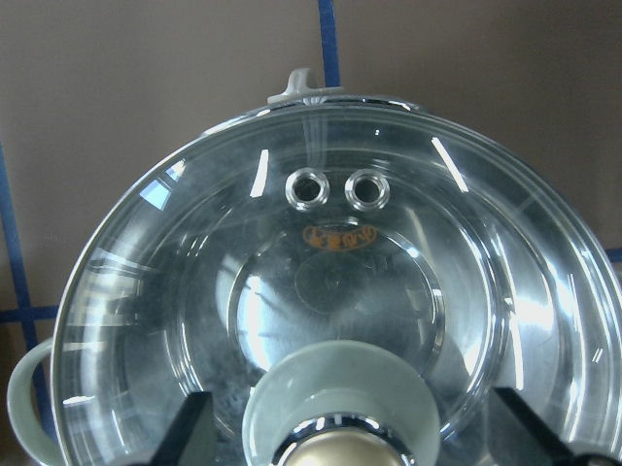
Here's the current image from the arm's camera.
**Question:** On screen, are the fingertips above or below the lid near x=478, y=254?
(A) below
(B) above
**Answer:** (A)

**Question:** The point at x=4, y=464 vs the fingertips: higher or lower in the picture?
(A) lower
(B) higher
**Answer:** (A)

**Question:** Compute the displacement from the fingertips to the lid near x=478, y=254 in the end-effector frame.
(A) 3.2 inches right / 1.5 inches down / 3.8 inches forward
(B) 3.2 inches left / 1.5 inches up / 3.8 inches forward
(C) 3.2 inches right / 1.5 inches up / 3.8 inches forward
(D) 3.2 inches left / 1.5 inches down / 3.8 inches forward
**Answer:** (C)

